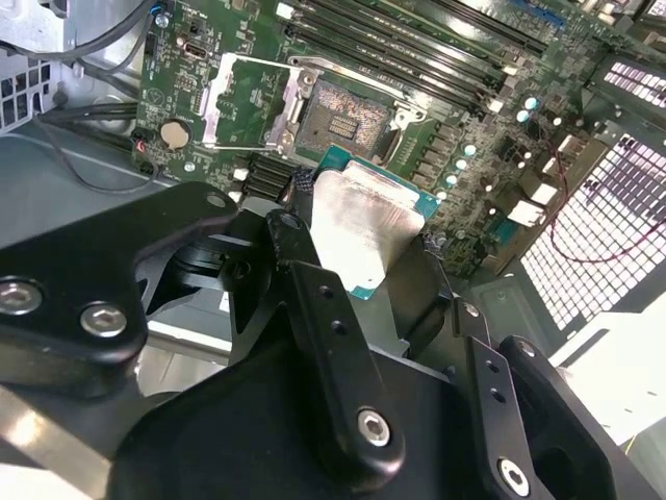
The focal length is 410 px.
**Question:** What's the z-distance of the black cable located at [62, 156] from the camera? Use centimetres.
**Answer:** 29.0 centimetres

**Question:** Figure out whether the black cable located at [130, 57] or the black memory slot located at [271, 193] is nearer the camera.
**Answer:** The black cable

